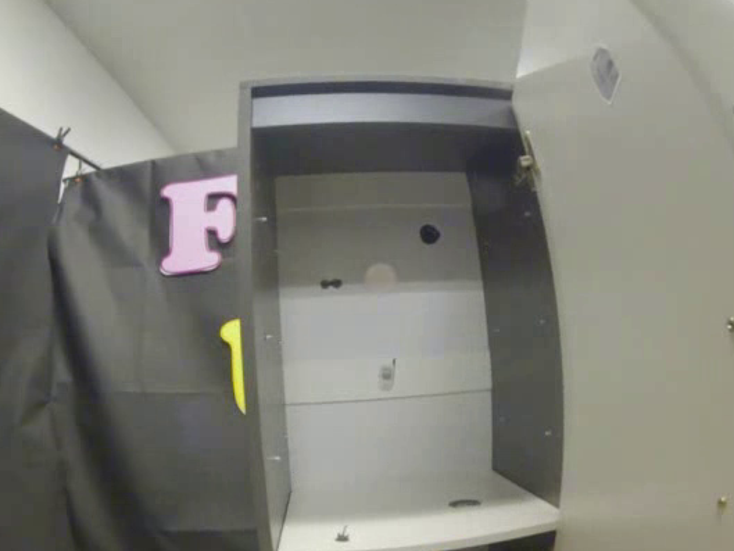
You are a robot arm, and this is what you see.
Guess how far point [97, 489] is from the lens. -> Approximately 901 millimetres.
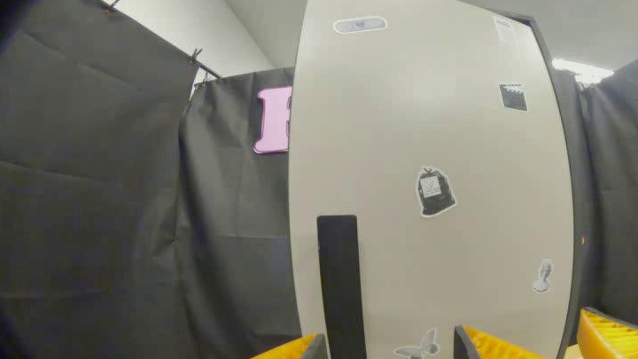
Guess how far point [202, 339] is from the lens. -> Approximately 864 millimetres.
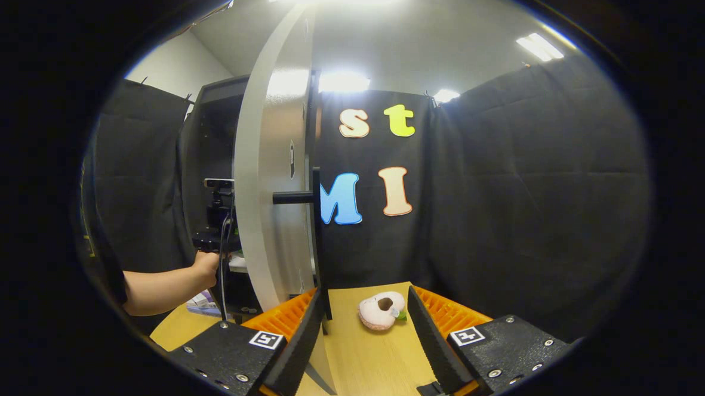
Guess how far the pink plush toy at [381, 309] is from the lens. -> Approximately 508 millimetres.
